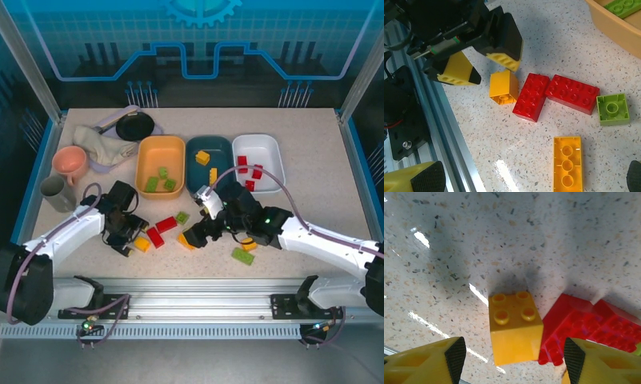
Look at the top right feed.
If the gripper were to line up with the long yellow brick at <567, 166>, would it shift left or right? Aligning the TCP with the long yellow brick at <567, 166> requires a shift to the right.
Give the depth of the orange tray at <633, 46> relative to the camera. In camera coordinates, the orange tray at <633, 46> has a depth of 23.8 cm.
Lateral offset, tool tip to the orange tray at <633, 46>? Lining my fingers up with the orange tray at <633, 46> takes a sideways move of 12.0 cm to the right.
